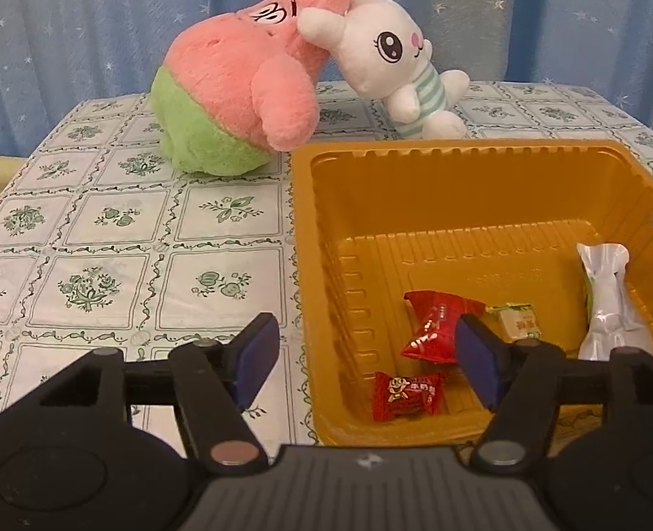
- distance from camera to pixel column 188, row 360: 3.7 inches
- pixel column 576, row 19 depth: 22.7 inches
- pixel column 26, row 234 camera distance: 13.4 inches
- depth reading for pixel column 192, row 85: 13.3 inches
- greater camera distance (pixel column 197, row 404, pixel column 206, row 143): pixel column 206, row 143
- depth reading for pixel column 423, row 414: 8.9 inches
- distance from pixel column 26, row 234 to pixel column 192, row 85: 7.8 inches
